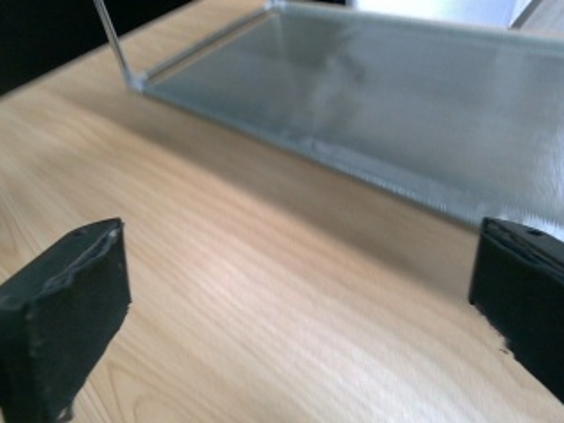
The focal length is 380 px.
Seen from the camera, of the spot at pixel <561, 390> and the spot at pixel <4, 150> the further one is the spot at pixel <4, 150>.
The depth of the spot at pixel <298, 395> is 0.192 metres.
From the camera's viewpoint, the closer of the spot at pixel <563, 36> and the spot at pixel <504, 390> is the spot at pixel <504, 390>.
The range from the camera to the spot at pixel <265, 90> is 0.398 metres.
